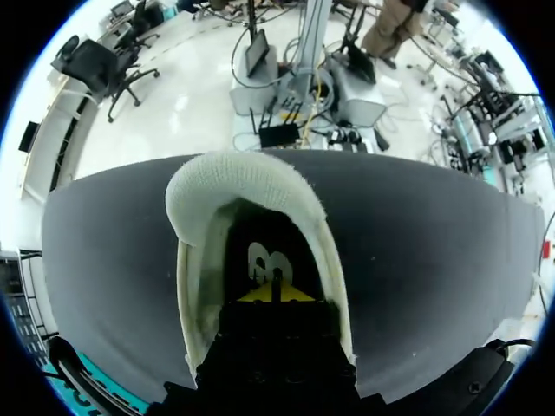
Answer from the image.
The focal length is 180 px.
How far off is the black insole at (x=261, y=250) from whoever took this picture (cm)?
13.1 cm
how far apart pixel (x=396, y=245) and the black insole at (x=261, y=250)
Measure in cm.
13.2 cm
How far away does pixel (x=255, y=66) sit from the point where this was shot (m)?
0.618 m
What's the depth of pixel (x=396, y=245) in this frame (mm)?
153 mm
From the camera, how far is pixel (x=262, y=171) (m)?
0.069 m
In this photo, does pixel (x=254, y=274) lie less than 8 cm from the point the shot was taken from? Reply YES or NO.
NO
